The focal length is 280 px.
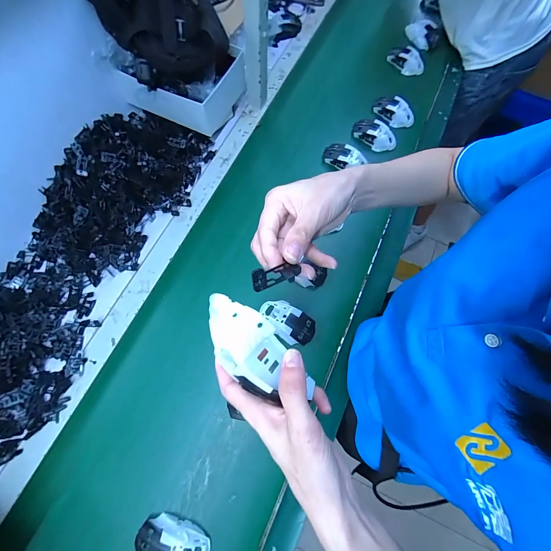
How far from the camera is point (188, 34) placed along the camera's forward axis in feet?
1.84

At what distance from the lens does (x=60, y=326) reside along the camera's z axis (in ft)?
1.83

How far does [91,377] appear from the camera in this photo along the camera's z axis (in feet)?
1.77

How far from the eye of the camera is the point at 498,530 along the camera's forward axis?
0.17 meters

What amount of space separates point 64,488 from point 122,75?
2.681 ft

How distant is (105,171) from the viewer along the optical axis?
59.6 centimetres

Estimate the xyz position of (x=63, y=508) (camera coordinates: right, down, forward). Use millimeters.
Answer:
(-365, 401, 489)

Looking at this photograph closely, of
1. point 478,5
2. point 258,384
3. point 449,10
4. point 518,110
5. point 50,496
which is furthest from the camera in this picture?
point 518,110

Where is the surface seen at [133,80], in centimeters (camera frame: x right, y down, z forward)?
(-31.2, -42.8, 62.3)

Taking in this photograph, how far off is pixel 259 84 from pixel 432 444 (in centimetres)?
77.3

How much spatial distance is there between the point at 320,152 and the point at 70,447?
88.0 centimetres

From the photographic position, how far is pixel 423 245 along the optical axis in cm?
144.0

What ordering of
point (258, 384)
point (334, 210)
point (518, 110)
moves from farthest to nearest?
point (518, 110), point (334, 210), point (258, 384)

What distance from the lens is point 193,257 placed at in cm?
64.5

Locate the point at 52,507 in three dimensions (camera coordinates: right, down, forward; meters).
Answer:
(-0.380, 0.397, 0.485)

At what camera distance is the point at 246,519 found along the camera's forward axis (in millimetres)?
486

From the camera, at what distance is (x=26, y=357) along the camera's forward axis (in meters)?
0.53

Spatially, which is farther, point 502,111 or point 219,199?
point 502,111

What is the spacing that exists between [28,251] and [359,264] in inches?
28.32

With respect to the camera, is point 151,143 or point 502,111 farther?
point 502,111

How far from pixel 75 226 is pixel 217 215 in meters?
0.29

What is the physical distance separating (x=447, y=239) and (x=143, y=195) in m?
1.41

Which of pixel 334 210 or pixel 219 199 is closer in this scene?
pixel 334 210
